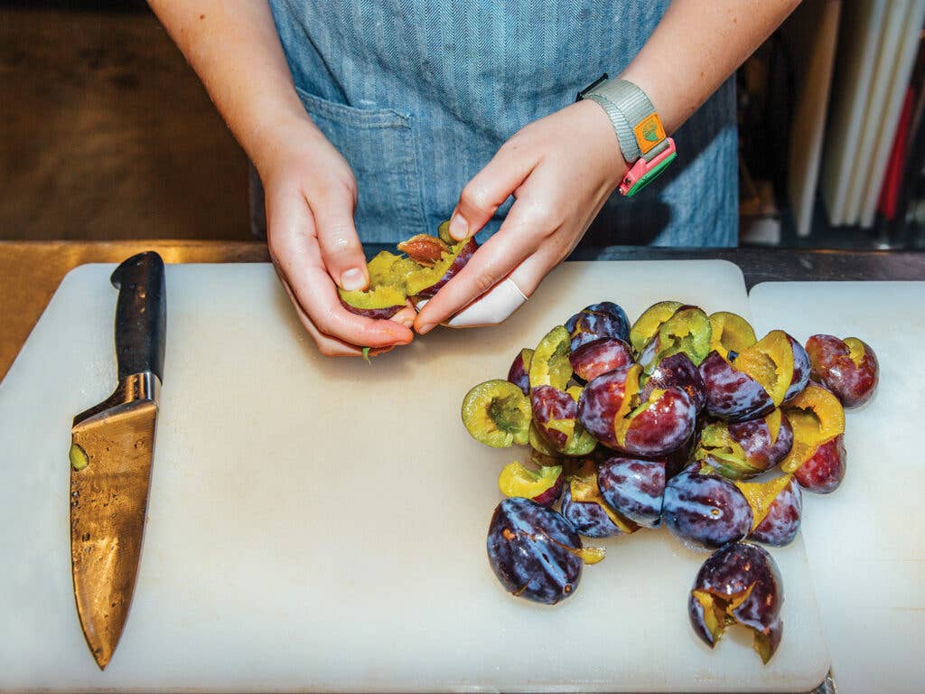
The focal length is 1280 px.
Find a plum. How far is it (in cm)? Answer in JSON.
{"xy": [636, 415], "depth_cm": 83.0}
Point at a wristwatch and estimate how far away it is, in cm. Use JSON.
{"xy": [633, 130], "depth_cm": 97.3}
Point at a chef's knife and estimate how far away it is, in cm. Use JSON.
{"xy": [118, 459], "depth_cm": 94.9}
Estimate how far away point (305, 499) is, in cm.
96.0
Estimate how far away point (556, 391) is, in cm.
88.0
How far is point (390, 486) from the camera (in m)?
0.96
